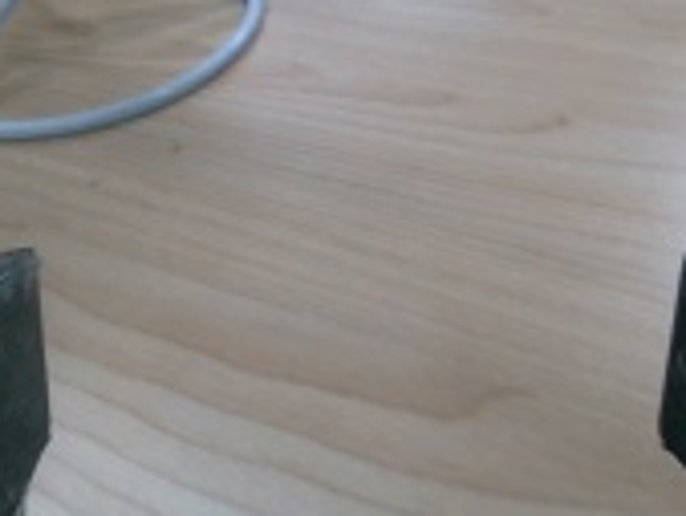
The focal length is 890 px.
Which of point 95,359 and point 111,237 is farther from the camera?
point 111,237

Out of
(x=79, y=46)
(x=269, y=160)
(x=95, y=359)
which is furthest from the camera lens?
(x=79, y=46)

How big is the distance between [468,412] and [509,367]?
0.01m

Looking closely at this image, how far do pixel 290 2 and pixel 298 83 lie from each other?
0.05 meters

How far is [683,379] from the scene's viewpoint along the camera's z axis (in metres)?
0.10

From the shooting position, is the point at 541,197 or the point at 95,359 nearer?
the point at 95,359

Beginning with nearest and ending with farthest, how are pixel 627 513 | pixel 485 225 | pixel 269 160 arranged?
pixel 627 513, pixel 485 225, pixel 269 160

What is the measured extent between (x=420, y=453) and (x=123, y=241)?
0.319 ft

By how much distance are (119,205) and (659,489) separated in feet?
0.49

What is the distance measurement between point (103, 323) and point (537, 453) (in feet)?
0.34

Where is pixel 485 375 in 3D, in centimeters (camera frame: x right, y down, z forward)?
(3.0, 2.5, 19.0)

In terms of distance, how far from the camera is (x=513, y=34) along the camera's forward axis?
28.4 cm

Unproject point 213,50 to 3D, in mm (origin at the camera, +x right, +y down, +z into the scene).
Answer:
(-43, -68, 289)

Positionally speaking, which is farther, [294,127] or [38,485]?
[294,127]

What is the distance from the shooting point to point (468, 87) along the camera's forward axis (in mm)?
265

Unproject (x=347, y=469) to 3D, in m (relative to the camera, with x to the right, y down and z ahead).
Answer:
(0.000, 0.042, 0.175)

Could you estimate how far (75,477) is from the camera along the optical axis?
176 mm

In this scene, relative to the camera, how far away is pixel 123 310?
0.21 meters

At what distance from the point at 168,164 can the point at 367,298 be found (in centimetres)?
7.7

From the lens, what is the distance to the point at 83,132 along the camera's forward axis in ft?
0.85

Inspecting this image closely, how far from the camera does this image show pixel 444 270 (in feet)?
0.70

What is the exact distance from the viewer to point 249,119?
10.24 inches

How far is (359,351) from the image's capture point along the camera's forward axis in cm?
19.6
